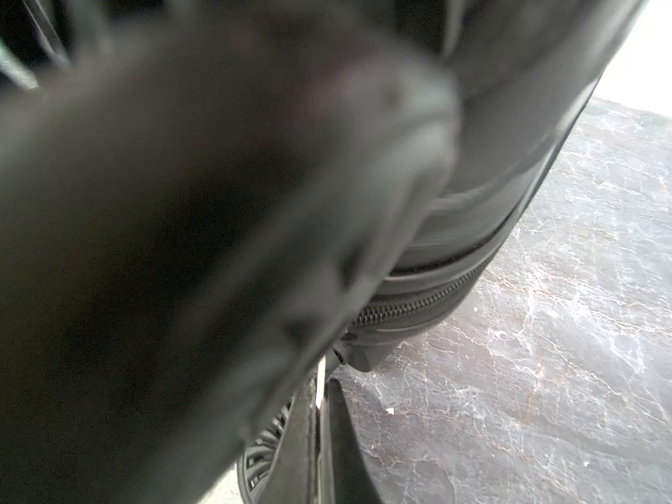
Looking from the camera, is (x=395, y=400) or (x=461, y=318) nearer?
(x=395, y=400)

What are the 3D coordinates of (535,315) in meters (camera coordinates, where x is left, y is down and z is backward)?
(-0.147, 0.044, -0.221)

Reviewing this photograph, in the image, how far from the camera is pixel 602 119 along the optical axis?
1.245 ft

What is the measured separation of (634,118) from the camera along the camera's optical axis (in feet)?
1.264

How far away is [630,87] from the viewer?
0.420 metres

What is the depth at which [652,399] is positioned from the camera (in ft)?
0.641

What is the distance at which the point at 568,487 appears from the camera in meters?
0.166

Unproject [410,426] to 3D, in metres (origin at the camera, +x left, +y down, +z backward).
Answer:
(-0.044, 0.097, -0.174)

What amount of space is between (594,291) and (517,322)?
7.6cm

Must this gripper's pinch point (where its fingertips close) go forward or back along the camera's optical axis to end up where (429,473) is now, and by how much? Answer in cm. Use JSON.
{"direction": "forward", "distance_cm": 6.7}

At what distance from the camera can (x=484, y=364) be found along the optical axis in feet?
0.649

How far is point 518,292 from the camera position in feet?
0.756

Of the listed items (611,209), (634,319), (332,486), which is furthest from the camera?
(611,209)

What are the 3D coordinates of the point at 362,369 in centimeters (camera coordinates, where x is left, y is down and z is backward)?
(-1.5, 6.6, -17.4)

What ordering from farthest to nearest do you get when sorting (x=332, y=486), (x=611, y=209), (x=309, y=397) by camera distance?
(x=611, y=209)
(x=309, y=397)
(x=332, y=486)

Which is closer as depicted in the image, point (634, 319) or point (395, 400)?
point (395, 400)

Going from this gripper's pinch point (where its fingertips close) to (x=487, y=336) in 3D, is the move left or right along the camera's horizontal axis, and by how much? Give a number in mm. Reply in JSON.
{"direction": "right", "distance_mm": 112}

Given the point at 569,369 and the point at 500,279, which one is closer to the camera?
the point at 569,369

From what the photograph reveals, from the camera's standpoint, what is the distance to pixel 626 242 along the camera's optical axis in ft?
0.878

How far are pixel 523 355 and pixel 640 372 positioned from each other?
0.076 metres

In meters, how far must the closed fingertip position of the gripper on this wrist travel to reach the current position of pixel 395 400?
0.101

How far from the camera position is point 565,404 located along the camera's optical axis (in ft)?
0.619

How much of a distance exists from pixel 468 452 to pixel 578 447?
0.215 ft

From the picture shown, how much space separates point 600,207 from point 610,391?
0.573 ft

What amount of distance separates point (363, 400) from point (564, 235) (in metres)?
0.230

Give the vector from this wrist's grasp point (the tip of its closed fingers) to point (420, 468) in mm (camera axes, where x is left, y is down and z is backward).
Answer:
(-52, 64, -68)

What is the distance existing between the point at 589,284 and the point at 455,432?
0.541ft
